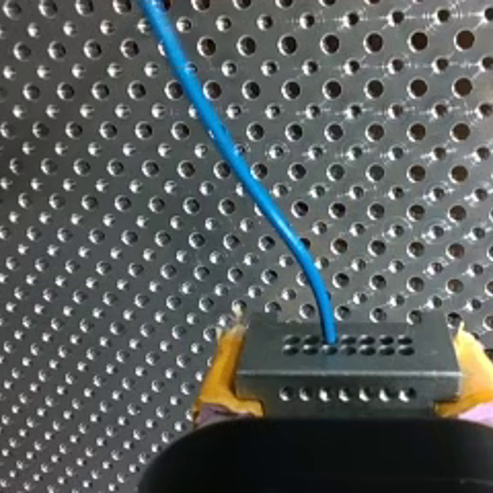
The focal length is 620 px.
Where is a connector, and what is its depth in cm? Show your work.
Location: (350, 356)
Endpoints: (237, 363), (457, 363)
Span in pixels = 457 - 237 = 220 px
Real span ≈ 4.0 cm
Distance from the camera = focal length * real span / span in pixels = 620 * 4.0 / 220 = 11.3 cm
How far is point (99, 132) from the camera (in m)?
0.33
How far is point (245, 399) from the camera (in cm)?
11.4
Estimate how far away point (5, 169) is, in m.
0.34
